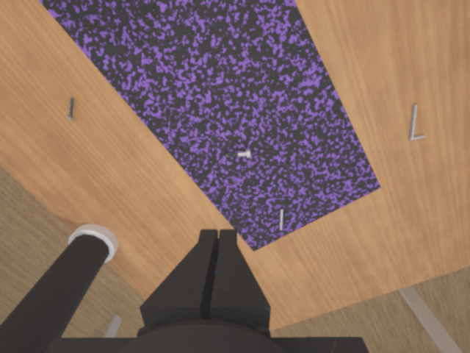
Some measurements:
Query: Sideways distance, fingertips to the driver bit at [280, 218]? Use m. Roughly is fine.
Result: 0.10 m to the right to line up with the driver bit at [280, 218].
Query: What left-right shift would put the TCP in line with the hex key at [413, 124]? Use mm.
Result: About 297 mm to the right, I think.
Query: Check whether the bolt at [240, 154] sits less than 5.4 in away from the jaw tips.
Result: no
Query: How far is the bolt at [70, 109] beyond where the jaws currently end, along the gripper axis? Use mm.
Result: 282 mm ahead.
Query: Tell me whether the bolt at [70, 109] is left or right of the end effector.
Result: My answer: left.
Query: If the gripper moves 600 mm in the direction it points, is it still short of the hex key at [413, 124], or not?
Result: no
